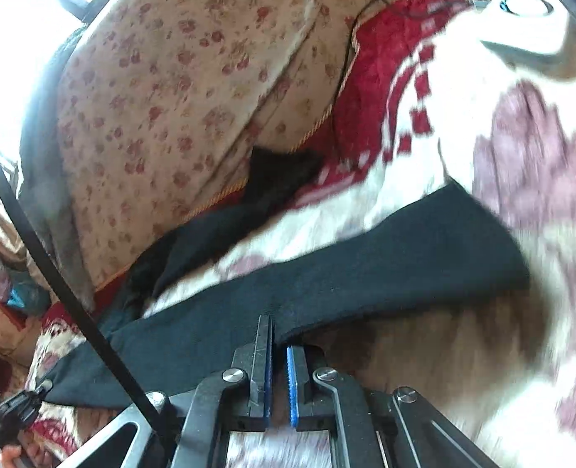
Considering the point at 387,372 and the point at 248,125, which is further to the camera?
the point at 248,125

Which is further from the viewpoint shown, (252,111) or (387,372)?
(252,111)

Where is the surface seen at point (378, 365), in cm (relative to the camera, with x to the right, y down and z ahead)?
(5.2, 7.1, 12.2)

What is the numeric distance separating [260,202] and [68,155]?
20.35 inches

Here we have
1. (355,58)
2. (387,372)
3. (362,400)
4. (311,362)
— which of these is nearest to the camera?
(362,400)

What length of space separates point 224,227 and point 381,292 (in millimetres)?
224

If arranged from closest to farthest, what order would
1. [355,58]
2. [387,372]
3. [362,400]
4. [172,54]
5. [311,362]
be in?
[362,400], [311,362], [387,372], [355,58], [172,54]

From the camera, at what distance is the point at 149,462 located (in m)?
0.038

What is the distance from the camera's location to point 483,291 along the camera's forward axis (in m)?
0.094

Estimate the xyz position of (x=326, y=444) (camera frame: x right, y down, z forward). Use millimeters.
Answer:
(24, 113, 103)

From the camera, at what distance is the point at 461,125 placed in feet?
0.424

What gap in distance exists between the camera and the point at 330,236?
21.4cm

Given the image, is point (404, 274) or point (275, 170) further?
point (275, 170)

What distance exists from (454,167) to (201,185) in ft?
1.171

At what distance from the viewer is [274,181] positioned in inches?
13.07

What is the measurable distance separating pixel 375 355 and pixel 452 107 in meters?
0.169

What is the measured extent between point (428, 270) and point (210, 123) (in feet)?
1.187

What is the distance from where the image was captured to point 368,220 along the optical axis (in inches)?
8.08

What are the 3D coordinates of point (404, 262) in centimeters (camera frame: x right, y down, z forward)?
(6.3, 1.4, 12.8)

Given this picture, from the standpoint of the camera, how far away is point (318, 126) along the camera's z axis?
33.0 cm

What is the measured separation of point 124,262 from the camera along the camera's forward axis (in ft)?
1.620

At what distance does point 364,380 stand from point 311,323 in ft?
0.169

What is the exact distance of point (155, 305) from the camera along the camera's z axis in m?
0.302
